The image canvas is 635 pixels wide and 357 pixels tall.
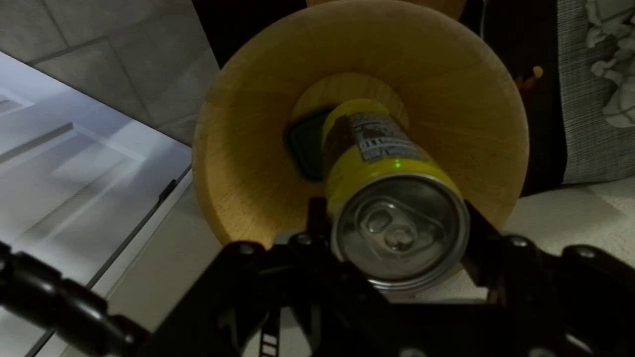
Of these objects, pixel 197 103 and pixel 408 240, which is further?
pixel 197 103

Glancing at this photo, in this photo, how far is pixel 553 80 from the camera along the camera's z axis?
44.6 cm

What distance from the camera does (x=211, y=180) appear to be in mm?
347

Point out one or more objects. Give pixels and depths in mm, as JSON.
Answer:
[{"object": "can", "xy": [379, 144], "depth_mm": 163}, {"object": "bowl", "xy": [248, 173], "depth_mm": 400}]

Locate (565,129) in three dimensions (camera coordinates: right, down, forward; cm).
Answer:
(31.4, -6.5, 46.6)

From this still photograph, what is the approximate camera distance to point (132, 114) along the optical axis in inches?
47.95

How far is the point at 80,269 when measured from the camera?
27.25 inches

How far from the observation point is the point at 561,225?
18.31 inches

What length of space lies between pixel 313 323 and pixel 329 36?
0.869 feet

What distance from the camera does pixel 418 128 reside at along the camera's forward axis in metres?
0.457

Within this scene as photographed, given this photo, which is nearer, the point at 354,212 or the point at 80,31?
the point at 354,212

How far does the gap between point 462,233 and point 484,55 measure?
8.05 inches

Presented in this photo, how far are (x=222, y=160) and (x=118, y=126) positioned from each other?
0.962m

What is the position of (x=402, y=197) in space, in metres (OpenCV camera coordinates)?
(0.032, 0.007, 0.143)

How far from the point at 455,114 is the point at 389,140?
24.4 cm

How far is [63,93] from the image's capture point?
112.2 cm

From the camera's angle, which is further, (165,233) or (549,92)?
(165,233)

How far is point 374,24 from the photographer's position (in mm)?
291
